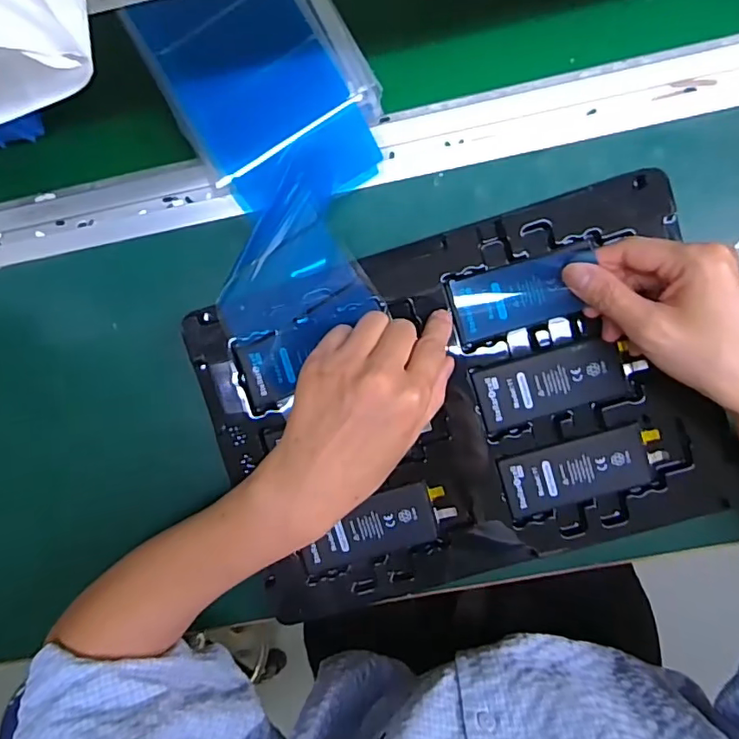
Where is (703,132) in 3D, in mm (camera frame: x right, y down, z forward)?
(227, -161, 365)

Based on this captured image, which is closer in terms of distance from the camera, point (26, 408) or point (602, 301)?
point (602, 301)

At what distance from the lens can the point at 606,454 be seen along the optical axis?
0.36 metres

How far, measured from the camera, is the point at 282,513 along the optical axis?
0.29m

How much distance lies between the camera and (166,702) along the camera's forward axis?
0.30 meters

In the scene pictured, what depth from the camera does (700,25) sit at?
363 millimetres

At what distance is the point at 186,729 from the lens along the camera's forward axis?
30.2cm

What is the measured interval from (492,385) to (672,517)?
150 millimetres

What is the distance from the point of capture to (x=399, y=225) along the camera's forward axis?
15.16 inches

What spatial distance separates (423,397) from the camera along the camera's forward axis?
0.29m

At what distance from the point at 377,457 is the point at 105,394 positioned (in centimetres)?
51.4

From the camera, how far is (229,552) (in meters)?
0.30

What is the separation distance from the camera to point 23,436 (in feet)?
1.95

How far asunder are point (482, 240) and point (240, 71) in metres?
0.19

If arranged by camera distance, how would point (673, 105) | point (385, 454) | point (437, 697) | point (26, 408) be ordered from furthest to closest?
point (26, 408)
point (673, 105)
point (437, 697)
point (385, 454)

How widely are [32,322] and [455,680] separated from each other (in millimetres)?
563

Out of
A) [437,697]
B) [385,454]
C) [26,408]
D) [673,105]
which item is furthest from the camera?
[26,408]

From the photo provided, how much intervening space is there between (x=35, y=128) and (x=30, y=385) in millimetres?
328

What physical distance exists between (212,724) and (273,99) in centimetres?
38.1

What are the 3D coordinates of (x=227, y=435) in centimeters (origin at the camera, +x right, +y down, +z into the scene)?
(-9.8, 4.5, 36.7)

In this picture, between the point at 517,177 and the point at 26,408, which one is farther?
the point at 26,408

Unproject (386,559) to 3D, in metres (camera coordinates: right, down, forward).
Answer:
(0.012, 0.134, 0.378)

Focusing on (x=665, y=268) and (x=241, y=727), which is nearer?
(x=665, y=268)
